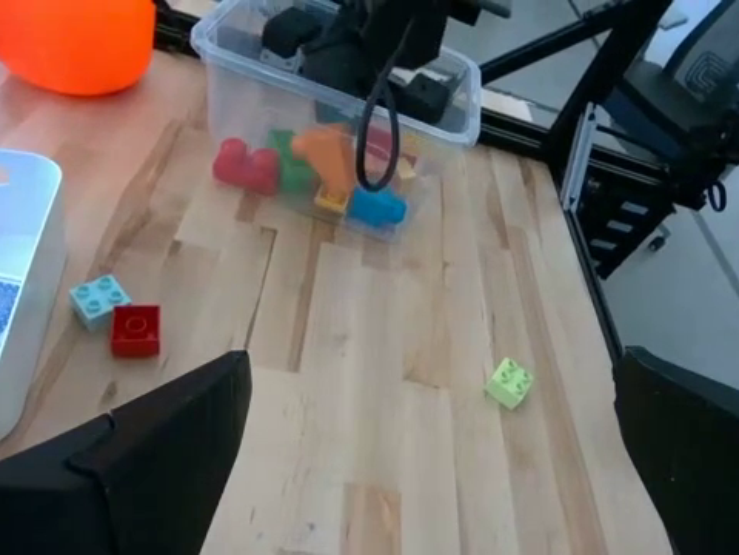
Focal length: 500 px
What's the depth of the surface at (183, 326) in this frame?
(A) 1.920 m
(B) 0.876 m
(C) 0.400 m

C

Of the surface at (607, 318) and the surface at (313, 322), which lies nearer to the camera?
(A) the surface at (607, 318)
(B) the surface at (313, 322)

B

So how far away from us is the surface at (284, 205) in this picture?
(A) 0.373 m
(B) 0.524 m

B

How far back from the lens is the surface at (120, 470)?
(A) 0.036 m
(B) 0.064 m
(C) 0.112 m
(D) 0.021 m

B

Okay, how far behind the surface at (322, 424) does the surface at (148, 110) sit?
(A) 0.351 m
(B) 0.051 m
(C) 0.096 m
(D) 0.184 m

D

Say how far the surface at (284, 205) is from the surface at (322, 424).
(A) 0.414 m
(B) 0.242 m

B

